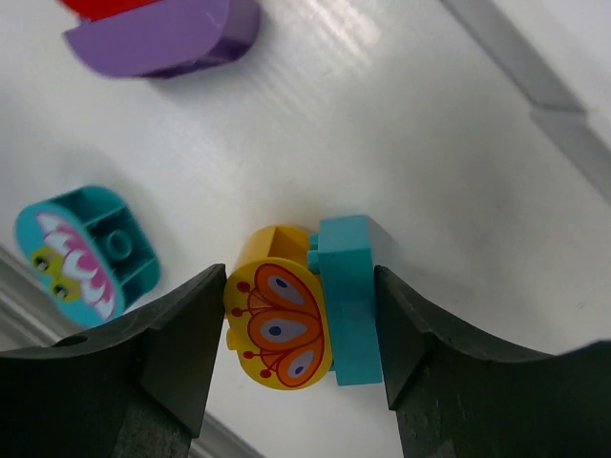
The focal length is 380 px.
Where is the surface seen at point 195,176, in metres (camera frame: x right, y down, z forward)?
(-0.054, -0.023, 0.171)

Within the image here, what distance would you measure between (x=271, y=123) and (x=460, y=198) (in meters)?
0.084

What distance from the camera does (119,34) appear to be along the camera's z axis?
0.405ft

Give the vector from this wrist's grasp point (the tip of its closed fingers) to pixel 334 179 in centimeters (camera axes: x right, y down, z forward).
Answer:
(1.5, -3.9, 1.1)

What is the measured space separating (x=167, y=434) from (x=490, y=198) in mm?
139

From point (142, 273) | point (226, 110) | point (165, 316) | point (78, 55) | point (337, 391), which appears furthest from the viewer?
point (337, 391)

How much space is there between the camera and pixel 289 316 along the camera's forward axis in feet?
0.454

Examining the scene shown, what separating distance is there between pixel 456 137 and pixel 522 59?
0.119 feet

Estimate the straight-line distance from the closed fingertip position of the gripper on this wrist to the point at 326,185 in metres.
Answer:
0.040

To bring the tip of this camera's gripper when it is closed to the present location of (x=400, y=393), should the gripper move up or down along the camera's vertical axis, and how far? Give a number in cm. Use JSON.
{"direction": "down", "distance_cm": 2.6}

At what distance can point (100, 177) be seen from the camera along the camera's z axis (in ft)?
0.591

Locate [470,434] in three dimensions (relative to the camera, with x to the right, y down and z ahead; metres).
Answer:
(0.026, 0.035, 0.062)

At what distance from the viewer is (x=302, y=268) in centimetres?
13.4

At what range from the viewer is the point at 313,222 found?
169 mm

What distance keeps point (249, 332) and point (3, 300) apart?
0.661 ft

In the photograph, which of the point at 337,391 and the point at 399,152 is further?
the point at 337,391

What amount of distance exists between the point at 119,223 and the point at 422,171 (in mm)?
142

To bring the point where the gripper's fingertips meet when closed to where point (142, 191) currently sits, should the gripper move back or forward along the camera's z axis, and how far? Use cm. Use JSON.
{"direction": "forward", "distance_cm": 3.0}

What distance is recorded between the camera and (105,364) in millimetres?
64

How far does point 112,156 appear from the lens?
0.175 metres

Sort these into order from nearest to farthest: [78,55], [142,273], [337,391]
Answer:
[78,55] < [142,273] < [337,391]

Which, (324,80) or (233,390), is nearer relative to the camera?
(324,80)

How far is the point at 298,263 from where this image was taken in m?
0.134

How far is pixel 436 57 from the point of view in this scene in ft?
0.450

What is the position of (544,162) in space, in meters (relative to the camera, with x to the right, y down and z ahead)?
(0.089, -0.025, 0.144)

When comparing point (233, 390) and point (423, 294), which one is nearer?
point (423, 294)

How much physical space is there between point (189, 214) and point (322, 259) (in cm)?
8.0
